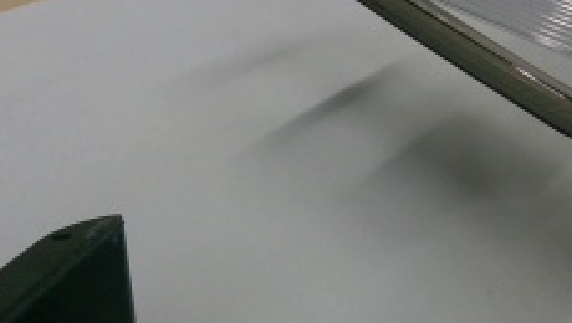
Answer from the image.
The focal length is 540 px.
The spot at pixel (314, 291) — depth? Reply in plain English.
Answer: Looks like 217 mm.
Give the depth of the spot at pixel (75, 145) relative to the camera. Reply in plain English.
Answer: Its depth is about 284 mm.
Distance from the spot at pixel (471, 269) to the spot at pixel (396, 63)? Reply in plain English.
Answer: The distance is about 168 mm.
What distance separates the spot at pixel (78, 145) from the camera? Reply in plain English.
Answer: That's 284 mm.
For my depth test, please say which of the spot at pixel (396, 63) and the spot at pixel (471, 269) is the farther object. Reply in plain English.
Answer: I'd go with the spot at pixel (396, 63).
